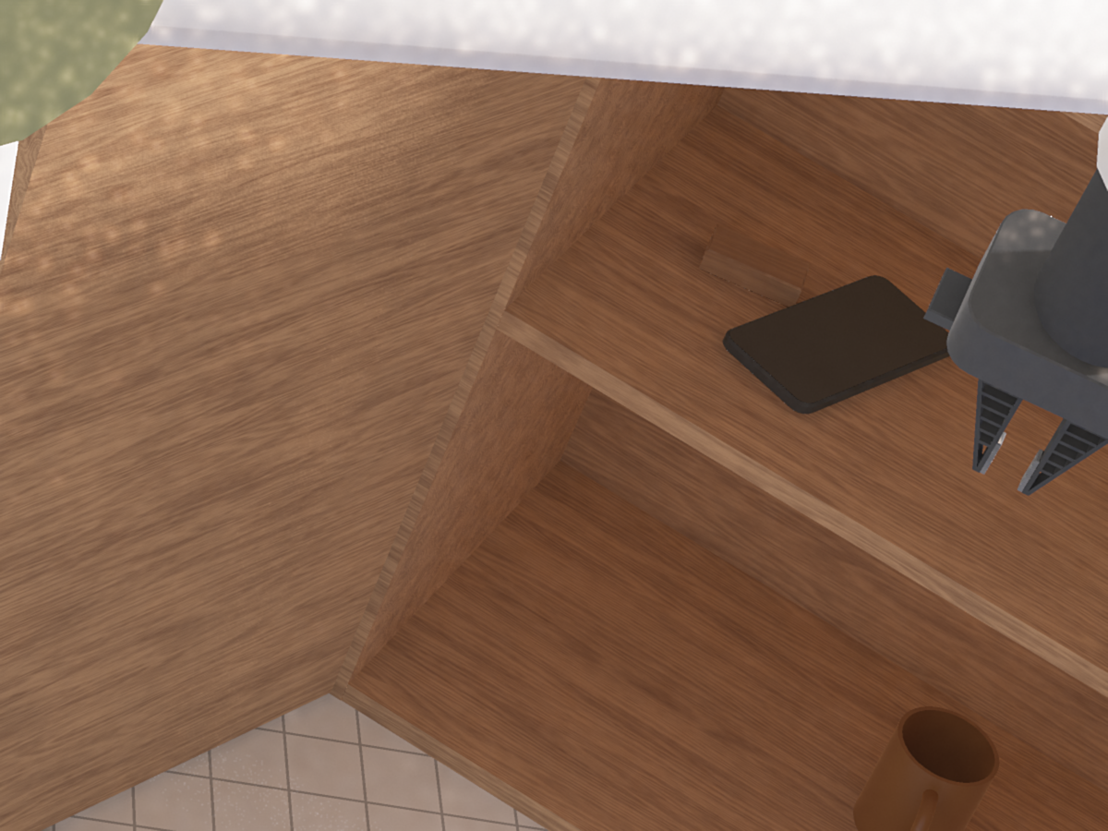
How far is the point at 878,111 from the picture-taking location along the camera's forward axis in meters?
2.451

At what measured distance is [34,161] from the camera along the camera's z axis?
71.86 inches

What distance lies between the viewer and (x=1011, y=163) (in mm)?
2426

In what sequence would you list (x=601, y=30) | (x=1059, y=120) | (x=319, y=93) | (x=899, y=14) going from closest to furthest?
(x=601, y=30) < (x=899, y=14) < (x=319, y=93) < (x=1059, y=120)

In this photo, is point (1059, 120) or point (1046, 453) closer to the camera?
point (1046, 453)

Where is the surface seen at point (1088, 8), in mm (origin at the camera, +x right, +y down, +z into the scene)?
(130, -99, 965)

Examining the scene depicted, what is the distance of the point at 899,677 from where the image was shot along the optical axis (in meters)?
2.628

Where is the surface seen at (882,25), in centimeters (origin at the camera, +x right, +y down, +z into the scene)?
(7.5, -8.9, 90.5)

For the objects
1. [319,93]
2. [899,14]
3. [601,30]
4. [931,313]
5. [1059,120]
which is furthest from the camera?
[1059,120]

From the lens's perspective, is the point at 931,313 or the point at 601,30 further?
the point at 931,313

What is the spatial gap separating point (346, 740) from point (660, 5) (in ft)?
5.305

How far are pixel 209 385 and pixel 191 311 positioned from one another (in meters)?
0.074

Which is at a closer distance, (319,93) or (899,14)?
(899,14)

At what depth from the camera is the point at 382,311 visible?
2.171m

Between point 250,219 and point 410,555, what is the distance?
446mm

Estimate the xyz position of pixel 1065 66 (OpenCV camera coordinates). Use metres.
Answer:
(0.125, -0.085, 0.970)

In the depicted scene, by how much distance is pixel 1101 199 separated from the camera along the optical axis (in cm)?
114.6

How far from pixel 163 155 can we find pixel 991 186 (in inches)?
27.73

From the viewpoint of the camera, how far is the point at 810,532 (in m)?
2.618

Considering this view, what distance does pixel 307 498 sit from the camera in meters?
2.254

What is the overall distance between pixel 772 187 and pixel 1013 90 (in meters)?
1.485

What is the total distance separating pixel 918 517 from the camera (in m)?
2.244

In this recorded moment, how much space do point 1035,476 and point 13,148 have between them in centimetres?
59.5
